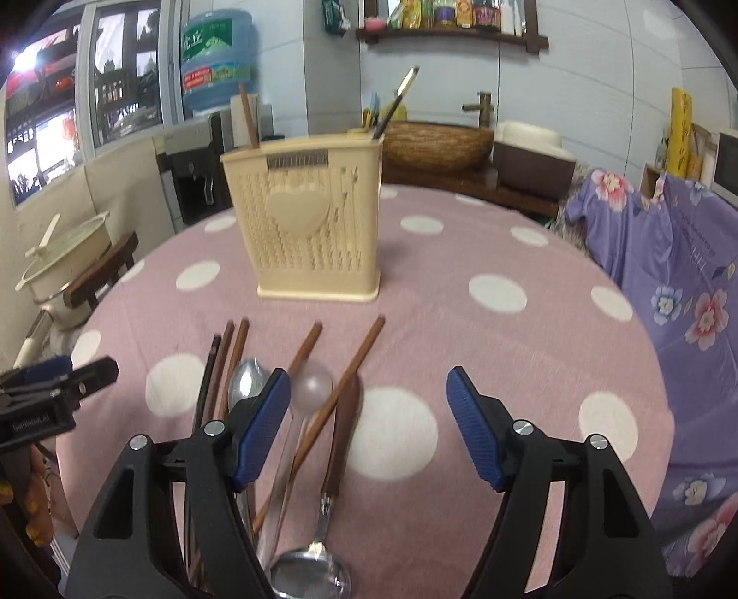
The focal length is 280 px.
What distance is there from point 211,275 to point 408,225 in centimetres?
30.5

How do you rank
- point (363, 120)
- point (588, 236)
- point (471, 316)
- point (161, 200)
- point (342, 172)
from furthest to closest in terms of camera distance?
point (363, 120) > point (161, 200) > point (588, 236) > point (471, 316) > point (342, 172)

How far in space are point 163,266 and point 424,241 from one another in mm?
413

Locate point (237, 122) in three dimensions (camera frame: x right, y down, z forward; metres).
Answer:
(-0.387, -0.524, 0.660)

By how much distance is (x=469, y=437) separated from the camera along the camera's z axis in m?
0.086

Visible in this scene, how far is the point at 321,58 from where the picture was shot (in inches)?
28.60

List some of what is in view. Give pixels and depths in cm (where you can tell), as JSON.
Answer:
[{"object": "dark chopstick", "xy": [206, 382], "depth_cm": 20.0}, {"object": "cream perforated utensil holder", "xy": [313, 221], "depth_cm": 23.6}, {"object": "purple floral cloth", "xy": [669, 276]}, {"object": "wooden handle", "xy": [344, 437], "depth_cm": 16.5}, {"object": "pink dotted tablecloth", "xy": [484, 350], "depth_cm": 22.8}, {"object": "basket bowl", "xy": [433, 143], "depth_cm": 67.8}]

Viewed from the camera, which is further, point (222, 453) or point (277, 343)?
point (277, 343)

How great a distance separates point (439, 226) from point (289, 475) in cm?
40.1

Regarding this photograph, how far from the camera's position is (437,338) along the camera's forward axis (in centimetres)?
24.3

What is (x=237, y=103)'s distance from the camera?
620 millimetres

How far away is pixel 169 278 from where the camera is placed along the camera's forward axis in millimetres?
339

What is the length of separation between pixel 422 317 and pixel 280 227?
0.513ft

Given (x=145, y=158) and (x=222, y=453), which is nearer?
(x=222, y=453)

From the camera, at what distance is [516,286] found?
0.303 meters

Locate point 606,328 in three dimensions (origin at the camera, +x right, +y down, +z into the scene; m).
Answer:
(0.272, 0.034, 0.237)

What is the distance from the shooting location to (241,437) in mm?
70

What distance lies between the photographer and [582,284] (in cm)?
30.5
